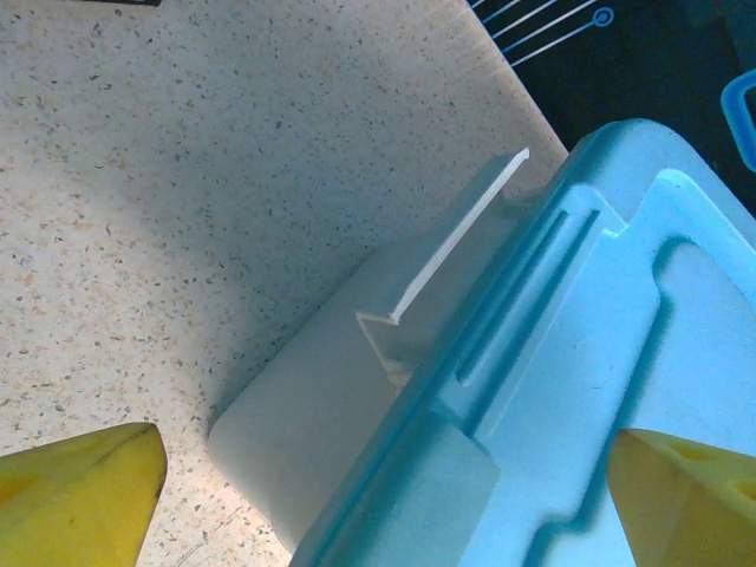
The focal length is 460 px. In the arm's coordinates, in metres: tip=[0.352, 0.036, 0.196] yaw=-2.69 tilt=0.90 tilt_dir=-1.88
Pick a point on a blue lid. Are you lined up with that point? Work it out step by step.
Blue lid: at (612, 324)
Going straight down, the gripper lands at: (146, 385)
Gap right in the image: about 0.093 m
Gap up in the image: about 0.028 m
Image right, in the arm's axes = (cos(yaw), sin(yaw)) = (cos(-2.69), sin(-2.69)) = (-0.900, -0.436)
Image up, in the arm's axes = (-sin(yaw), cos(yaw)) = (0.436, -0.900)
Move = gap right * image right + gap up * image up = 0.093 * (-0.900, -0.436) + 0.028 * (0.436, -0.900) = (-0.071, -0.066) m
Goal = tip + move = (0.352, 0.036) + (-0.071, -0.066) = (0.281, -0.030) m
Length of the move = sqrt((-0.071)^2 + (-0.066)^2) = 0.097 m
Lined up (within 0.02 m)? 0.097 >= 0.02, so no
